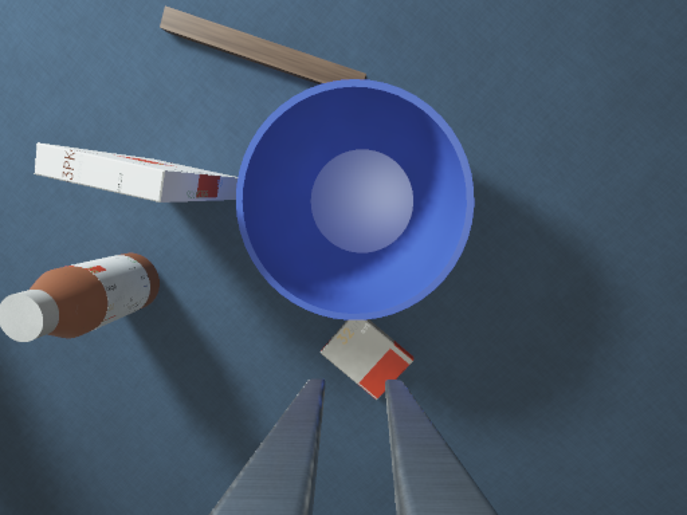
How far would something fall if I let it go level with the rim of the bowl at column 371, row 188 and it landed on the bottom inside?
~0.076 metres.
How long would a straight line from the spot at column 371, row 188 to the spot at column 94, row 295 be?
~0.210 metres.
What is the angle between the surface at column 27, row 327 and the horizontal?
~0 deg.
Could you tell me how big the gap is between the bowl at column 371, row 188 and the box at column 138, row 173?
~0.026 metres.
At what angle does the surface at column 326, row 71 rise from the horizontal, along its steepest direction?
~0 deg.
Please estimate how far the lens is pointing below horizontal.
~79 deg.
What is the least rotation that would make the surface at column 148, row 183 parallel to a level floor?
~0 deg.
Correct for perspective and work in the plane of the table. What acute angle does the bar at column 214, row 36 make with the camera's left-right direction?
~19 deg.
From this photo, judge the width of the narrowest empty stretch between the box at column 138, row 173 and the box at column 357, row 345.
~0.131 metres.
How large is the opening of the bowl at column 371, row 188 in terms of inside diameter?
~0.138 metres.
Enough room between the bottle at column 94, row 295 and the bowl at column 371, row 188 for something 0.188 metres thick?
No.
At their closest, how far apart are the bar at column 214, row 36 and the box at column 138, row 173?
~0.087 metres.
